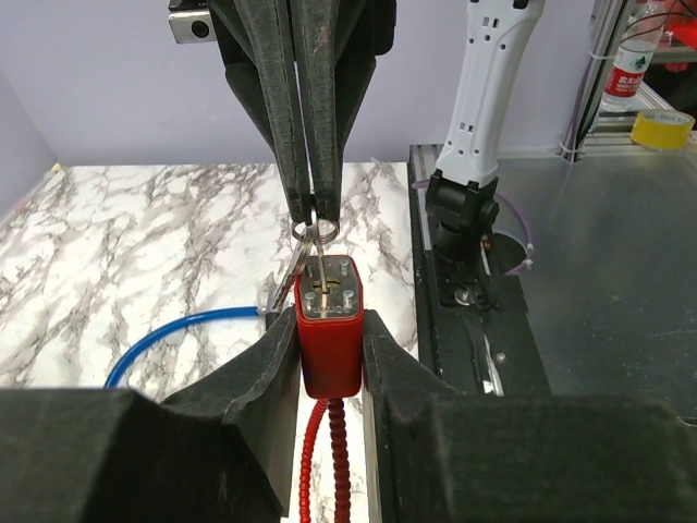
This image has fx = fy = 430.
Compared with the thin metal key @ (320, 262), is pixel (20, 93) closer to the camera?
no
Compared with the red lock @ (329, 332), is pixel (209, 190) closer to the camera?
no
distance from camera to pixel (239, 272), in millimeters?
~637mm
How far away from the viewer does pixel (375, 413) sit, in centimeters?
~8.0cm
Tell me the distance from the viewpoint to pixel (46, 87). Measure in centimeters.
~78.7cm
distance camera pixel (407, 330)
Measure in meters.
~0.550m
